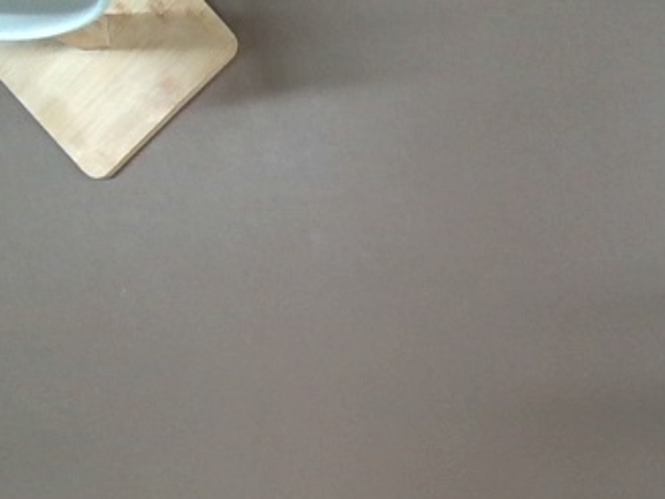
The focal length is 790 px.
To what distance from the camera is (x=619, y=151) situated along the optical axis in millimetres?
596

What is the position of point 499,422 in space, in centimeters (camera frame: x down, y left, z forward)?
(14.1, -13.6, 61.9)

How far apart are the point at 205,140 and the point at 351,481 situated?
30.0cm

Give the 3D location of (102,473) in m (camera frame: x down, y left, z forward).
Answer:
(0.192, 0.195, 0.674)

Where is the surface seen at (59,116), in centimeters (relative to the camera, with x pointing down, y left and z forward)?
(-10.2, 21.1, 65.2)

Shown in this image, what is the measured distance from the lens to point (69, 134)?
2.139 ft

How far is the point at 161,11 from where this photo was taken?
2.090 ft

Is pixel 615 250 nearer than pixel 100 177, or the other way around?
pixel 615 250

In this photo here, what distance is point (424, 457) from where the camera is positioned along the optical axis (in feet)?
2.07

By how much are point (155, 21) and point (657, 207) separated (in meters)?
0.41

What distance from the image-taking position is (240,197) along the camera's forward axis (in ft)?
2.11

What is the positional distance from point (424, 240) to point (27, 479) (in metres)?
0.40

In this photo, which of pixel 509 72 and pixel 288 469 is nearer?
pixel 509 72

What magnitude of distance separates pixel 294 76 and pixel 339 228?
0.400ft

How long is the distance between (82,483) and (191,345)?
0.517ft

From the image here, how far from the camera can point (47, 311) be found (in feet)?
2.21

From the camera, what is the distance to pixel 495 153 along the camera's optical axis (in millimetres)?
611

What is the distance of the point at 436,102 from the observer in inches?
24.26

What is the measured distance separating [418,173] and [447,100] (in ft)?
0.20

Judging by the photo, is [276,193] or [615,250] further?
[276,193]

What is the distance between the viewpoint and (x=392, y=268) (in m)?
0.63
